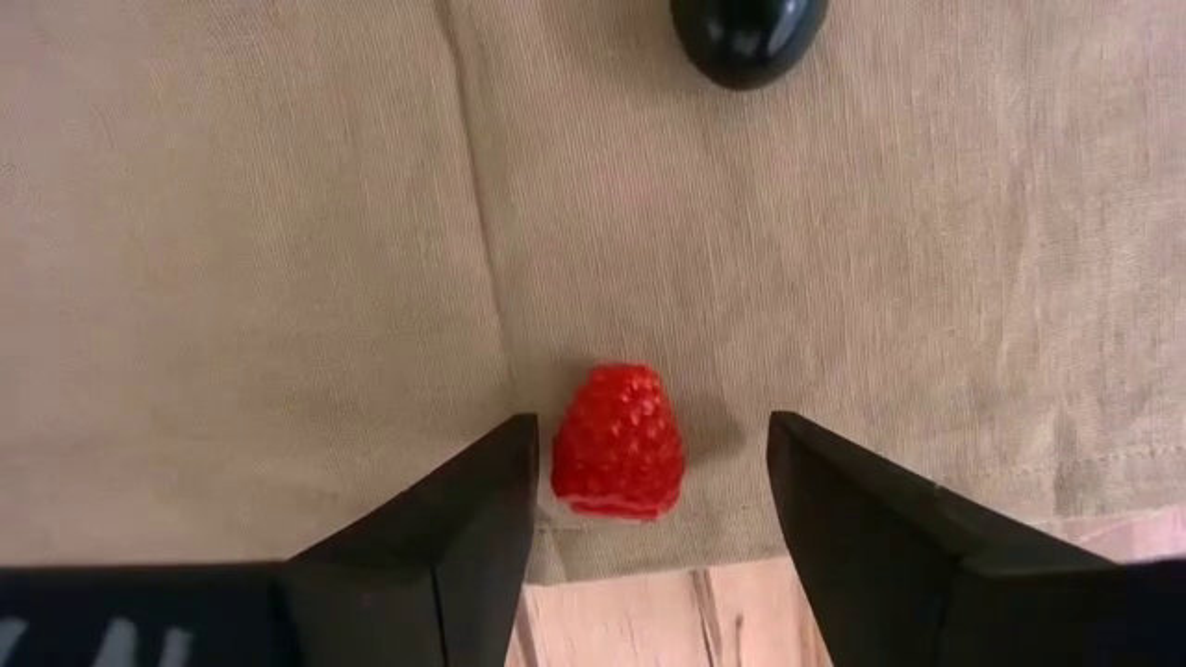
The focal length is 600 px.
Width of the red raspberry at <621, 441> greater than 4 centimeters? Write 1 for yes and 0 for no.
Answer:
0
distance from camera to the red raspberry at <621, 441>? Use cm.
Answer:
10.3 centimeters from the camera.
